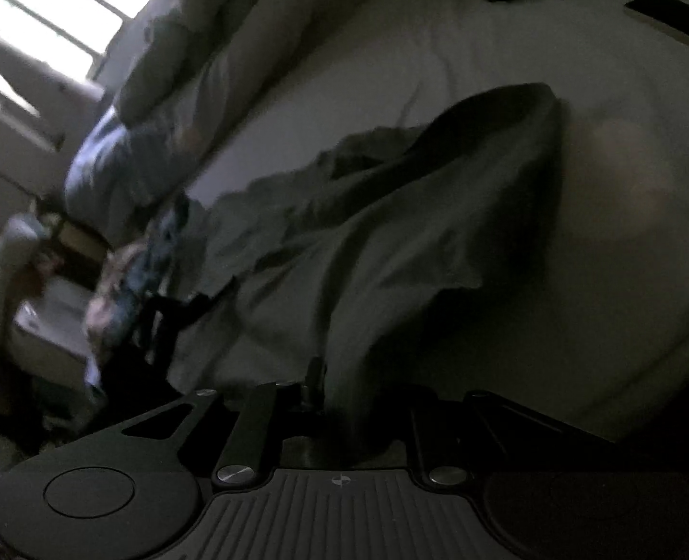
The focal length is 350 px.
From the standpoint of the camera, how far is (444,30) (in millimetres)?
374

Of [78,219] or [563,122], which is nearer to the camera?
[563,122]

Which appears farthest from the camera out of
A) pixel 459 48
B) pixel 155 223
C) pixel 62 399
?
pixel 62 399

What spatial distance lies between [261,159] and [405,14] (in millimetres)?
350

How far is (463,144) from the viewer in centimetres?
21.2

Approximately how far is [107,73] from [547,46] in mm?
1495

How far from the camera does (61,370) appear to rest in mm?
1086

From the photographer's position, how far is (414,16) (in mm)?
454

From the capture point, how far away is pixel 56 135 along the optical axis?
3.614 feet

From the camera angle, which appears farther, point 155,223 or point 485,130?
point 155,223

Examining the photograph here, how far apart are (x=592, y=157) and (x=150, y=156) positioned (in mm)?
896

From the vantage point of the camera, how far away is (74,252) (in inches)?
48.16

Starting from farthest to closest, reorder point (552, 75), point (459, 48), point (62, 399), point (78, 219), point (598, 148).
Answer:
point (62, 399) > point (78, 219) > point (459, 48) > point (552, 75) > point (598, 148)

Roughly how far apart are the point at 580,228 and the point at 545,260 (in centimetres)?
3.1

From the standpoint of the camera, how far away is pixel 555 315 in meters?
0.17

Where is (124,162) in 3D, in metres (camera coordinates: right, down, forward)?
(-0.574, -0.308, 0.784)

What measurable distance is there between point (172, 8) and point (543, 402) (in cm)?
100.3

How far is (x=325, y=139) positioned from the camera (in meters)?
0.43

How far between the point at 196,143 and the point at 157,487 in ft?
2.74

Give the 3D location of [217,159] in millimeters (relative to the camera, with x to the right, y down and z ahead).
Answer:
(-276, -263, 722)

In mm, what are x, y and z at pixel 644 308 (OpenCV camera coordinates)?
(154, 14, 138)

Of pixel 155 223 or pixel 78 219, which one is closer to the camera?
pixel 155 223

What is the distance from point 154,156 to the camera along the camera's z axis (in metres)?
0.77
